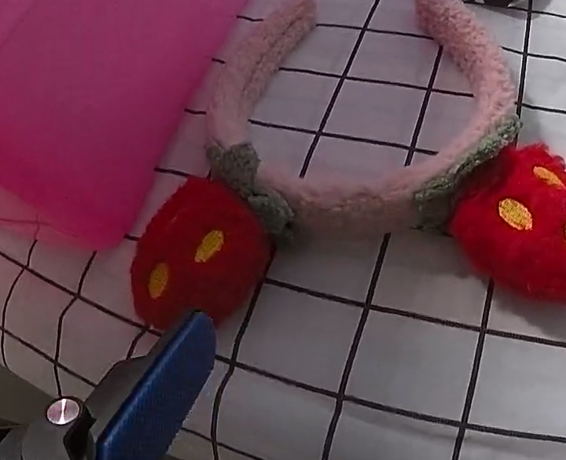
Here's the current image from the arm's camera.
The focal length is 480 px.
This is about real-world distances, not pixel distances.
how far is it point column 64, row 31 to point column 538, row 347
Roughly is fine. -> Close to 21 cm.
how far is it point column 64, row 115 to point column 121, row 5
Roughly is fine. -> Close to 5 cm.
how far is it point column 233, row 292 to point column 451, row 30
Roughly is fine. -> Close to 17 cm.
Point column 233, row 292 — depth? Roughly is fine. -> Approximately 19 cm.
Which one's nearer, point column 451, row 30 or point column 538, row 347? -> Going with point column 538, row 347.
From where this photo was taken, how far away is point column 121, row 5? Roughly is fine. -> The camera is 18 cm from point column 121, row 5.
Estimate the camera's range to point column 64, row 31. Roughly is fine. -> It's about 15 cm away.
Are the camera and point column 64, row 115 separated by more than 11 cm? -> Yes.
